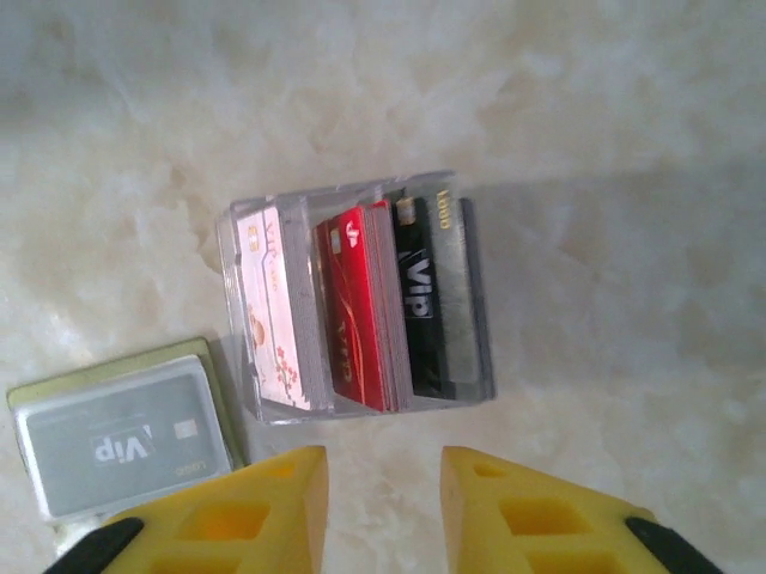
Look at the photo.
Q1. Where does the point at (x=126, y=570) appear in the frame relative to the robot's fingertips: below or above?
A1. The point at (x=126, y=570) appears below the robot's fingertips in the frame.

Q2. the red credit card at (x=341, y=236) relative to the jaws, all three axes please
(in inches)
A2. To land the fingertips on the red credit card, translate the gripper 0.7 inches to the left, 0.2 inches up and 5.0 inches forward.

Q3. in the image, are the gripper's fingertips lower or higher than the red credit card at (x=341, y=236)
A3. In the image, the gripper's fingertips appear lower than the red credit card at (x=341, y=236).

